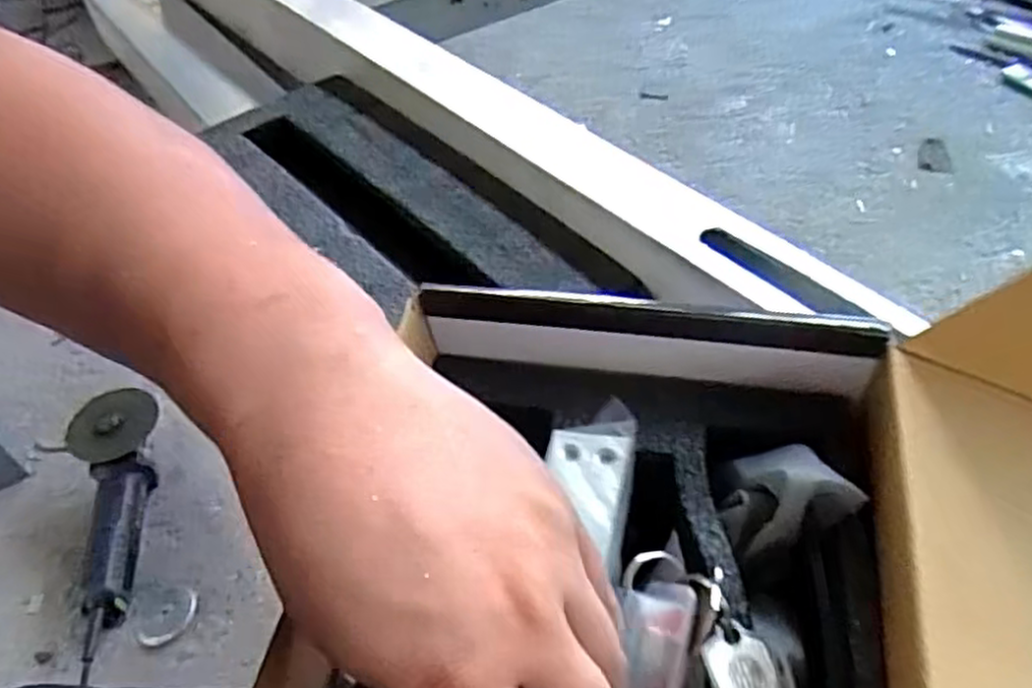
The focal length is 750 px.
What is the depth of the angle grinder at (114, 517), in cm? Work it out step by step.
Edges: (93, 397), (86, 684)
Real size ≈ 36.9 cm
Apparent size = √((93 - 86)² + (684 - 397)²) = 287 px
Depth = focal length × real size / apparent size = 750 × 36.9 / 287 = 96.4 cm
